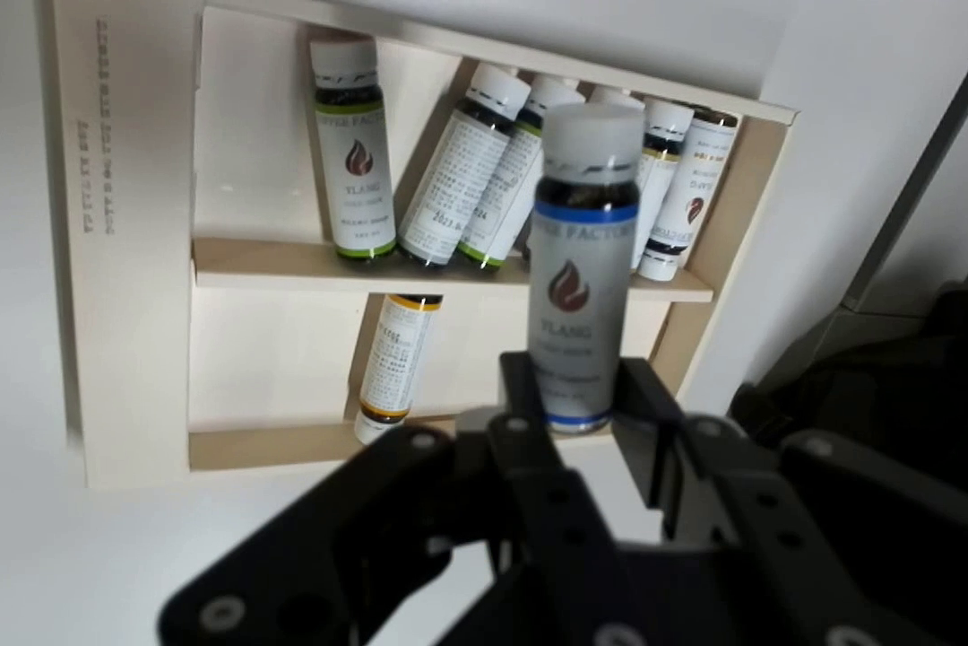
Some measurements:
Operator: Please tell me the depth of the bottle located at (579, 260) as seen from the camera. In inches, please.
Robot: 5.7in
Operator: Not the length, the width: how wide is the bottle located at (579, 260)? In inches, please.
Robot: 0.9in
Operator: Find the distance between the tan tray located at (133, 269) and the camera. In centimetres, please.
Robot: 21.7cm
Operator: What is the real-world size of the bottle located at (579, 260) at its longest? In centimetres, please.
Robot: 7.6cm
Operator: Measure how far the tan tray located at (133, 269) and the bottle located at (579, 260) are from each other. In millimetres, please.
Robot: 152mm
